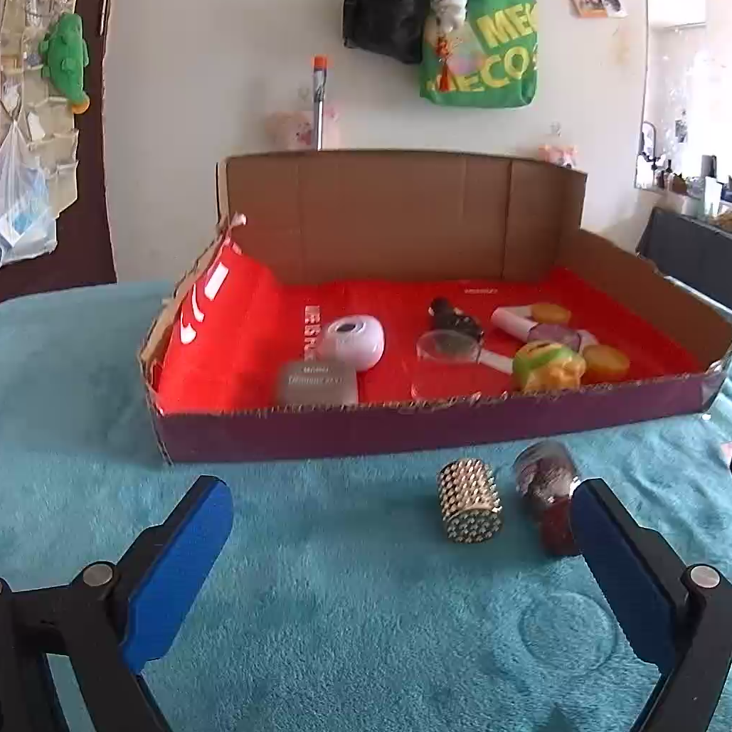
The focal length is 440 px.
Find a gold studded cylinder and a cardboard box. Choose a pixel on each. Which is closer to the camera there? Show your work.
Gold studded cylinder: at (467, 485), depth ≈ 18.0 cm
Cardboard box: at (403, 215), depth ≈ 41.8 cm
Compare the depths: 18.0 < 41.8
Closer: gold studded cylinder
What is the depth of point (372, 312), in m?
0.373
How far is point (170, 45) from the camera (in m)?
0.916
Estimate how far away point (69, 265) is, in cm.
95.2
